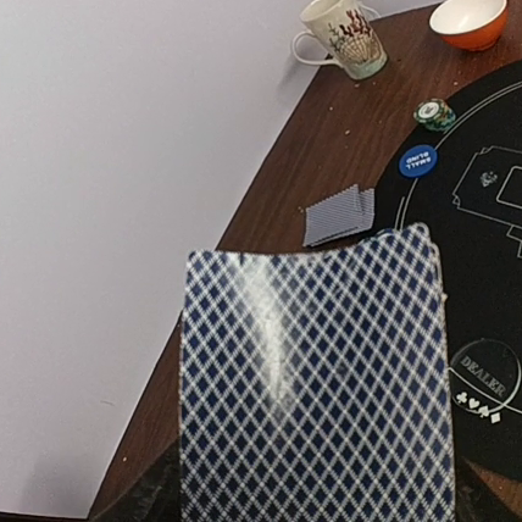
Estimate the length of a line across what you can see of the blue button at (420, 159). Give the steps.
Physical span ≈ 4.8 cm
Opposite edges: (400, 170), (436, 152)
Span in the image = √((436 - 400)² + (170 - 152)²) = 40 px
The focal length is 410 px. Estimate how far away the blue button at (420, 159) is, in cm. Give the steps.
Distance from the camera = focal length · physical span / span in the image = 410 · 4.8 / 40 = 49.2 cm
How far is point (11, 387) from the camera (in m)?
0.438
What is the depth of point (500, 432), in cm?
26.5
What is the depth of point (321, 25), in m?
0.560
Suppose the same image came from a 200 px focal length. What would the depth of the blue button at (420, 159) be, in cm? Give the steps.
Distance from the camera = focal length · physical span / span in the image = 200 · 4.8 / 40 = 24.0 cm
